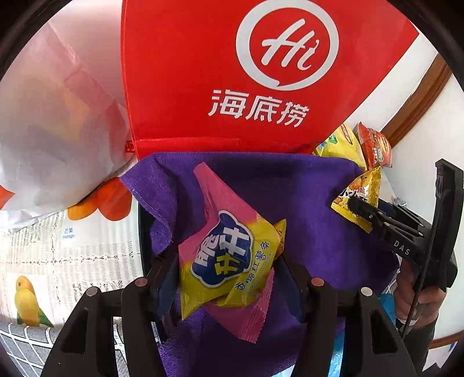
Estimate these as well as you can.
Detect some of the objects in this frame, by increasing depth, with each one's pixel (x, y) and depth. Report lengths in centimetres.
1. purple towel: [301, 189]; 22.1 cm
2. yellow snack bag: [342, 143]; 25.1 cm

